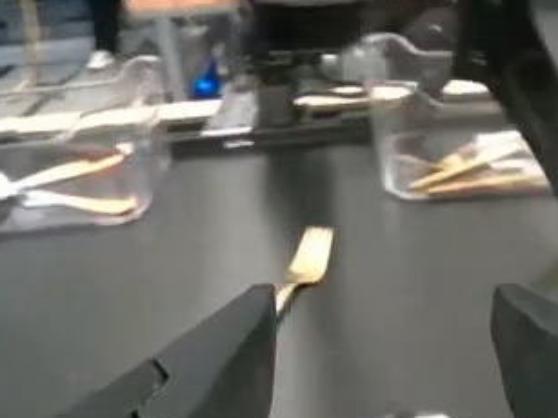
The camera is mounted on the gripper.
Prompt: Compute the depth of the spot at pixel (24,262) in camera coordinates.
1: 49 centimetres
2: 82 centimetres
3: 229 centimetres
4: 137 centimetres
Response: 1

Prompt: Say the depth of the spot at pixel (493,386).
1: 65 centimetres
2: 30 centimetres
3: 14 centimetres
Response: 2

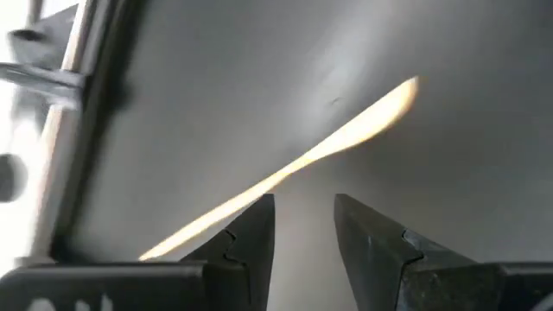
Prompt: Compute the depth of the spot at pixel (420,130) in camera coordinates.
1: 2 centimetres
2: 8 centimetres
3: 4 centimetres
4: 16 centimetres
Response: 4

Prompt: Say the depth of the spot at pixel (87,136).
1: 12 centimetres
2: 21 centimetres
Response: 2

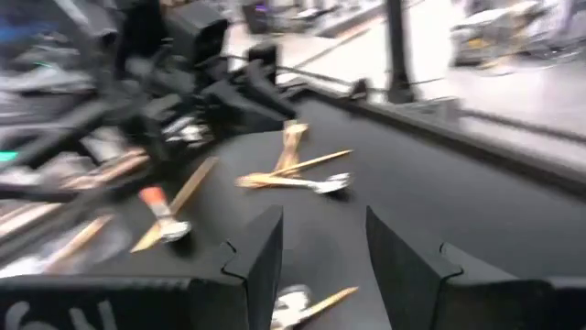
Prompt: Compute the depth of the spot at pixel (564,316) in camera coordinates.
1: 7 centimetres
2: 4 centimetres
3: 2 centimetres
Response: 2

Prompt: Say the depth of the spot at pixel (316,255).
1: 69 centimetres
2: 11 centimetres
3: 37 centimetres
4: 20 centimetres
Response: 3

